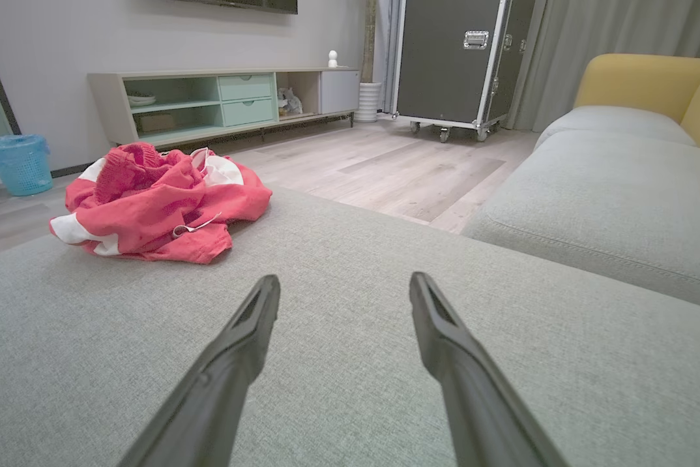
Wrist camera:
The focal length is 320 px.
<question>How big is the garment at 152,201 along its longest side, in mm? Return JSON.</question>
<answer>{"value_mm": 231}</answer>
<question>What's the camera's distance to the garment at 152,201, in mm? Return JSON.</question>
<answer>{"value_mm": 304}</answer>
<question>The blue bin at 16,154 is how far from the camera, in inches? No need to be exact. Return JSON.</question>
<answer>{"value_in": 55}</answer>
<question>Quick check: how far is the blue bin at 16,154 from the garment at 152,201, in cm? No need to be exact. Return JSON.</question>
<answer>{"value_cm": 173}</answer>
